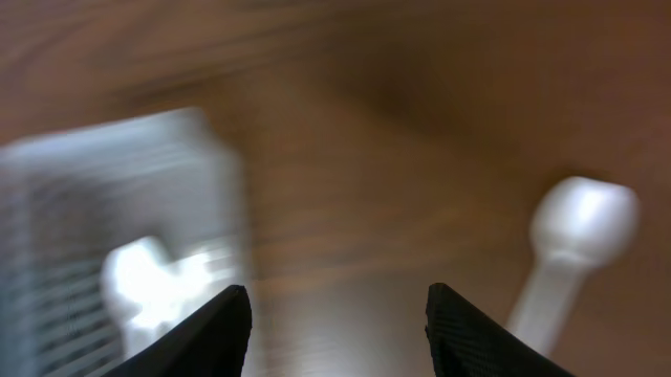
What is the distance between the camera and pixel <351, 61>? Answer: It's roughly 284 millimetres from the lens.
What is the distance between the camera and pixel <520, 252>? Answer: It's roughly 259 millimetres from the lens.
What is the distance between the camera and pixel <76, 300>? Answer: It's roughly 286 millimetres from the lens.
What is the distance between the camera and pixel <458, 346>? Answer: It's roughly 73 millimetres from the lens.
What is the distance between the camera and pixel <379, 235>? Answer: It's roughly 270 millimetres from the lens.
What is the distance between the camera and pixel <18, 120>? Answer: It's roughly 307 millimetres from the lens.
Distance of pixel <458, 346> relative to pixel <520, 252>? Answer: roughly 220 millimetres
